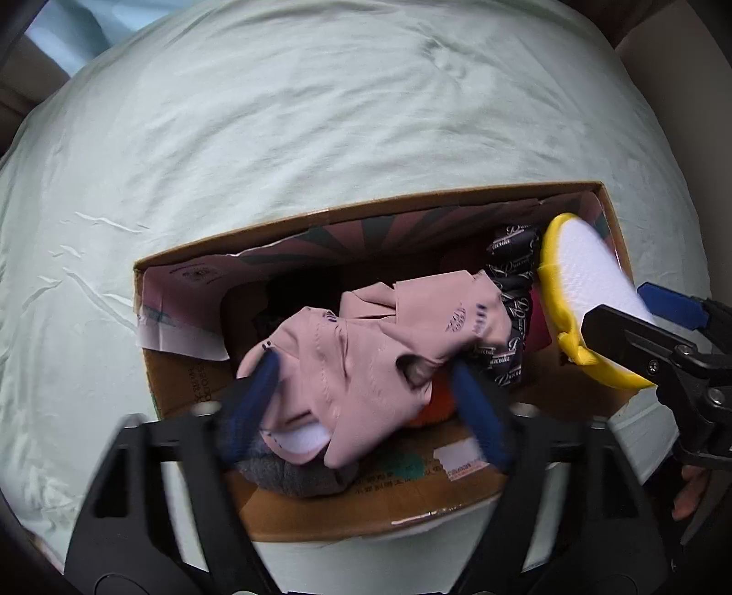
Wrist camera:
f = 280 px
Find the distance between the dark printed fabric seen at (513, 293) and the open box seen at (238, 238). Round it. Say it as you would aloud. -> fifteen centimetres
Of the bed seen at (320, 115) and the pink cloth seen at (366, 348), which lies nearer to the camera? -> the pink cloth
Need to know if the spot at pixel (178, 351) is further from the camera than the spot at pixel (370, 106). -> no
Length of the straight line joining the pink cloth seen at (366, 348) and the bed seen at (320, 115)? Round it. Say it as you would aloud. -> twenty-two centimetres
